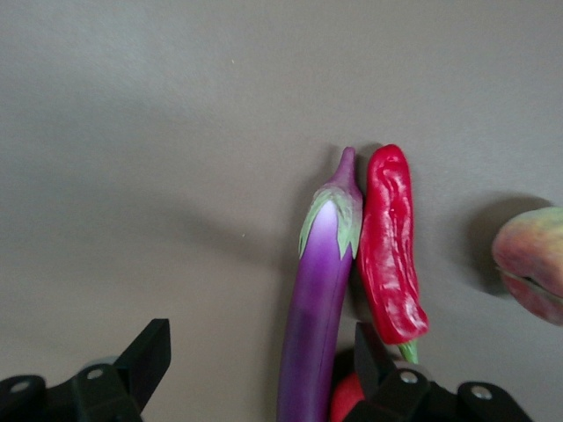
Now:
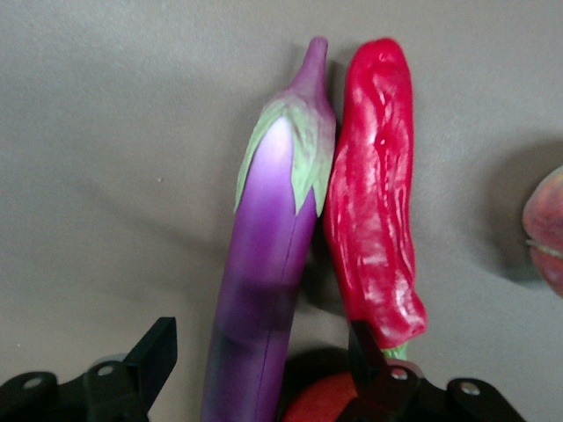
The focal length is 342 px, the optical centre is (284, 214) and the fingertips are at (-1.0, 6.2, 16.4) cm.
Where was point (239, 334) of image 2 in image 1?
[304, 341]
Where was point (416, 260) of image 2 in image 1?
[419, 284]
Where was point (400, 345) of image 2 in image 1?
[411, 340]
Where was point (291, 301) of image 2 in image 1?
[338, 315]
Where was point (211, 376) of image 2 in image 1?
[284, 374]
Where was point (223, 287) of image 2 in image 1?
[292, 307]
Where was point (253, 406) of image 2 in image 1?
[314, 393]
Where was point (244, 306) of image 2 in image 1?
[307, 320]
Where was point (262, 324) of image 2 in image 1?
[320, 334]
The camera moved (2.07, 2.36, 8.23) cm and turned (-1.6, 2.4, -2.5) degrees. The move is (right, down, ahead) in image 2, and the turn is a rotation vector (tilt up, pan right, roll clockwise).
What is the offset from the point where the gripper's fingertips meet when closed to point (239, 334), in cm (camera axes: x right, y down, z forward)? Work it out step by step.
Same point in image 1: (304, 341)
Lens distortion: small
Without the rotation = (304, 341) rotated by (1.6, -2.4, 2.5) degrees = (284, 331)
Parallax in x = 284 − 239 = 45 px
Pixels from centre = 284 − 284 = 0 px
Depth = (focal length × move right − pixels from centre × move ahead) / parallax = (342 × 2.07 − 0 × 8.23) / 45 = (707.94 − 0) / 45 = 707.94 / 45 = 15.7 cm
Right of the camera = (x − centre x) × depth / focal length = (239 − 284) × 15.7 / 342 = -2.1 cm
Down from the camera = (y − centre y) × depth / focal length = (334 − 214) × 15.7 / 342 = 5.5 cm
From the fingertips = (right, down, depth) − fingertips = (-2.1, 5.5, 15.7) − (-1.0, 6.2, 16.4) = (-1.1, -0.7, -0.7) cm
Between the fingers? yes
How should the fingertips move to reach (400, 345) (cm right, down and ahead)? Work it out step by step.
Same point in image 1: (411, 340)
Lens distortion: small
Without the rotation = (411, 340) rotated by (1.6, -2.4, 2.5) degrees = (389, 333)
Parallax in y = 333 − 345 = -12 px
Pixels from centre = 333 − 214 = 119 px
Depth = (focal length × move down − pixels from centre × move ahead) / parallax = (342 × 2.36 − 119 × 8.23) / (-12) = (807.12 − 979.37) / (-12) = -172.25 / (-12) = 14.4 cm
Right of the camera = (x − centre x) × depth / focal length = (400 − 284) × 14.4 / 342 = 4.9 cm
Down from the camera = (y − centre y) × depth / focal length = (345 − 214) × 14.4 / 342 = 5.5 cm
From the fingertips = (right, down, depth) − fingertips = (4.9, 5.5, 14.4) − (-1.0, 6.2, 16.4) = (5.9, -0.7, -2.0) cm
Between the fingers? no
